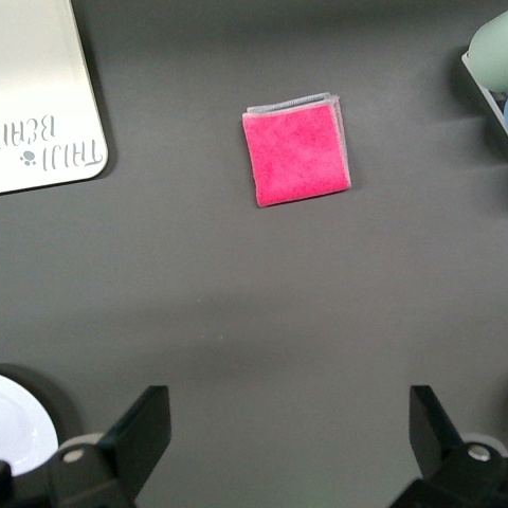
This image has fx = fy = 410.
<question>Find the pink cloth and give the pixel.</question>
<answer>(296, 147)</answer>
